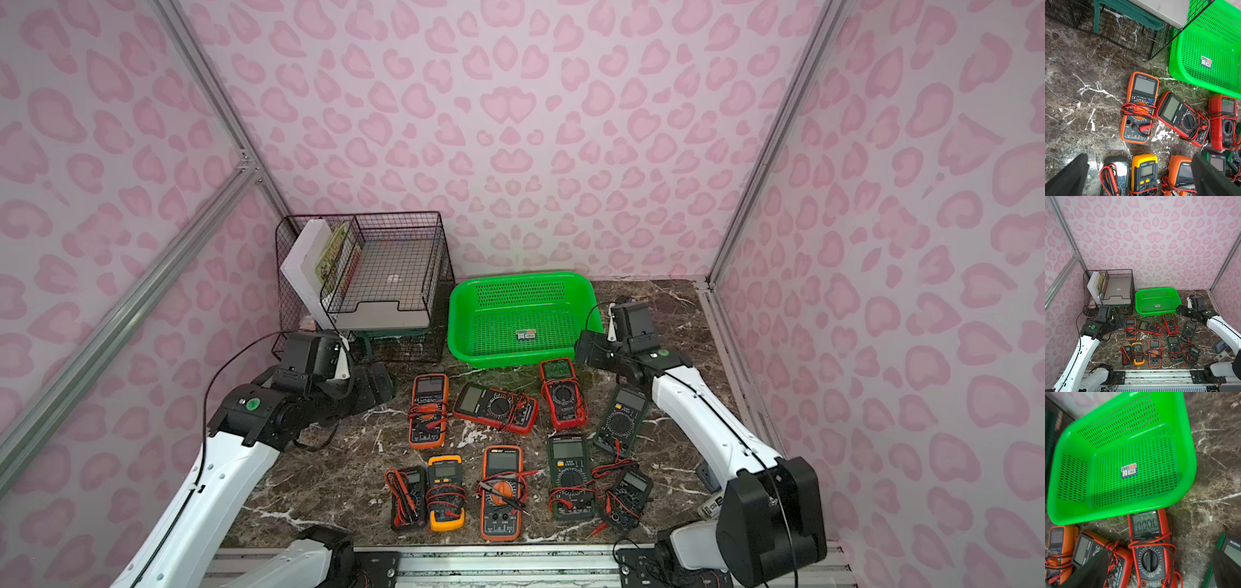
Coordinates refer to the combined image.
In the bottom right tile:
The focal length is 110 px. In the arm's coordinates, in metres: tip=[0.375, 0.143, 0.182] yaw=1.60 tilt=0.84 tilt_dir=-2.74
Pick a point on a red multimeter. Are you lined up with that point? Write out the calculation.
Red multimeter: at (1148, 525)
Where the gripper would land if it went straight down: (1188, 540)
Gap right in the image ≈ -0.070 m
Gap up in the image ≈ 0.027 m
Image right, in the arm's axes = (cos(yaw), sin(yaw)) = (cos(1.60), sin(1.60)) = (-0.029, 1.000)
Image up, in the arm's axes = (-sin(yaw), cos(yaw)) = (-1.000, -0.029)
Move = gap right · image right + gap up · image up = -0.070 · (-0.029, 1.000) + 0.027 · (-1.000, -0.029) = (-0.025, -0.071) m
Goal = tip + move = (0.375, 0.143) + (-0.025, -0.071) = (0.350, 0.072) m
Length of the move = √((-0.025)² + (-0.071)²) = 0.075 m
Lined up (within 0.02 m)? 0.075 ≥ 0.02, so no
